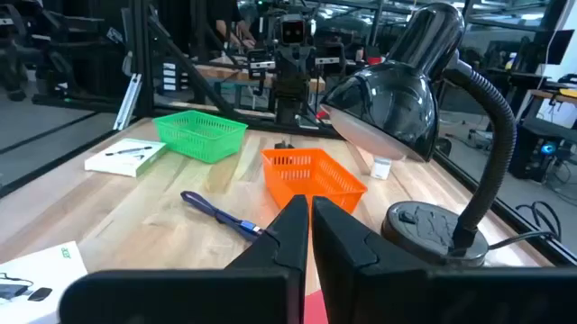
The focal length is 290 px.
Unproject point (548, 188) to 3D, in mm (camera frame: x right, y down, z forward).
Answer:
(2473, 258, 2740)

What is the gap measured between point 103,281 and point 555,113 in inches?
167.87

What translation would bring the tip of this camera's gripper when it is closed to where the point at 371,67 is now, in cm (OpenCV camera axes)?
(7.7, -11.5, 19.3)

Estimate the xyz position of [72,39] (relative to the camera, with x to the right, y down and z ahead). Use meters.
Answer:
(-0.564, -0.322, 0.764)

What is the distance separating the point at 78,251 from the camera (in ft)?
0.927

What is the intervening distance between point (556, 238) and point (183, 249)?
504 millimetres

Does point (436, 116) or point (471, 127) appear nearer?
point (436, 116)

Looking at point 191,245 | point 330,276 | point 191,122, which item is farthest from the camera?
point 191,122

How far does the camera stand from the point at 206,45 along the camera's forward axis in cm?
175.5

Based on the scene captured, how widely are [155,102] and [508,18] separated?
4.304 meters

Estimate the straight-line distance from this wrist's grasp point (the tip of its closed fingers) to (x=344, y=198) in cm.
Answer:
28.9

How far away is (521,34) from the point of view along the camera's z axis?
11.231 ft

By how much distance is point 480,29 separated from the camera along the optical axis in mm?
3536

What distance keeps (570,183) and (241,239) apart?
3.832m

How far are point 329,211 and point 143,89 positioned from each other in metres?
0.727

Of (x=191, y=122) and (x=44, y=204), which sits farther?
(x=191, y=122)

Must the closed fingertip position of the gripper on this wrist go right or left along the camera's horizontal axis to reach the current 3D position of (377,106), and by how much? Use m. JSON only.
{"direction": "right", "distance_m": 0.075}

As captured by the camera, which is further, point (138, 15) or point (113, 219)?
point (138, 15)

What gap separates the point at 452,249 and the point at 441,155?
38.4 cm

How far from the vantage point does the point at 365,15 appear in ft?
11.249

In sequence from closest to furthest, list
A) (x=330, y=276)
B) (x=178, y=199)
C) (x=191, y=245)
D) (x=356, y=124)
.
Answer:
(x=330, y=276), (x=356, y=124), (x=191, y=245), (x=178, y=199)

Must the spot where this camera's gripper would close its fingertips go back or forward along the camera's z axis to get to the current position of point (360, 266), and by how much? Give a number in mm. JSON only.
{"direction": "back", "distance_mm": 50}

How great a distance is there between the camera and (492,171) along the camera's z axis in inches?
12.65

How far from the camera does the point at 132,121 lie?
674 mm

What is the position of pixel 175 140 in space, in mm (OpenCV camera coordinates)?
(-208, -38, 546)

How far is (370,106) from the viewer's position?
0.278 m

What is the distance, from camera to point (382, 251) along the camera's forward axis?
64 millimetres
